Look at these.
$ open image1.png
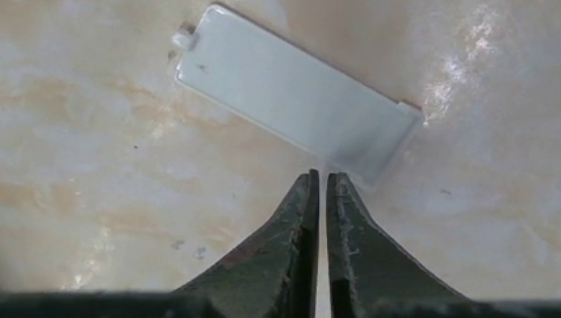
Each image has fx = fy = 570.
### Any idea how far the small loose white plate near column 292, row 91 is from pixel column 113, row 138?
It comes to 5.2 centimeters.

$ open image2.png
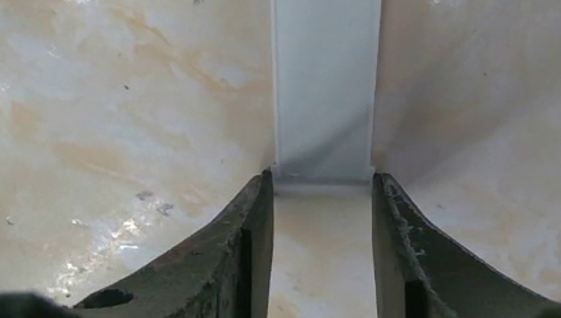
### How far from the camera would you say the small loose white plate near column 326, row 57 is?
Somewhere near 12.9 centimeters.

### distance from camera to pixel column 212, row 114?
Estimated at 14.1 centimeters.

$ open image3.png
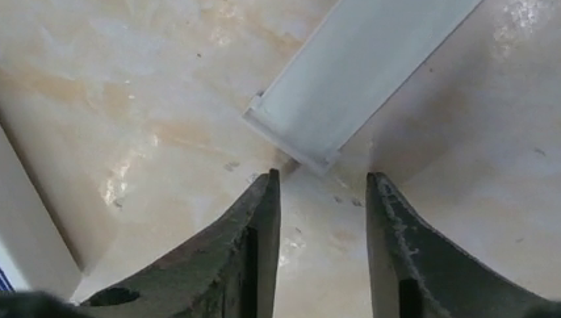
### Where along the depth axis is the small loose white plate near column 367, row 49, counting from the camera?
Depth: 12.9 centimeters.

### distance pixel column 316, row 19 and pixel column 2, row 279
~11.9 centimeters

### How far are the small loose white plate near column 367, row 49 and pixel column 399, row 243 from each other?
Approximately 5.1 centimeters.

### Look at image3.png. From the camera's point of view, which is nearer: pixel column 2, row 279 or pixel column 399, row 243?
It's pixel column 399, row 243.

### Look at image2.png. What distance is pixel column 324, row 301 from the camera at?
Maybe 17.8 centimeters.

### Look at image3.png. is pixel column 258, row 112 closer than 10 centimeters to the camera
No.

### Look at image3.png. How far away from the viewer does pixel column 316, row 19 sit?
It's 12.8 centimeters away.

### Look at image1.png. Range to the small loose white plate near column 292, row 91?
It's roughly 14.8 centimeters from the lens.

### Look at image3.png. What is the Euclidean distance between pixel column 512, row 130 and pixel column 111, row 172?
My estimate is 11.1 centimeters.

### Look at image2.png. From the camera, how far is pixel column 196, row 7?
It's about 12.5 centimeters away.

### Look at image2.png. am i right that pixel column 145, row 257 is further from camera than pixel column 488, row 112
Yes.

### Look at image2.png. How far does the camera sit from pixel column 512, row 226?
15.5 centimeters.

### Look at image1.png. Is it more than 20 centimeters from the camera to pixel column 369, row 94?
No.

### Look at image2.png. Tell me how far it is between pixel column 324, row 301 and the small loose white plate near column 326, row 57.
approx 8.3 centimeters

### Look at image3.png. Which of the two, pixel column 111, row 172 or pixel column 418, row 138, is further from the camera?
Pixel column 111, row 172, by depth.

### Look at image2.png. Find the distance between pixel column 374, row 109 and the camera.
Depth: 13.7 centimeters.

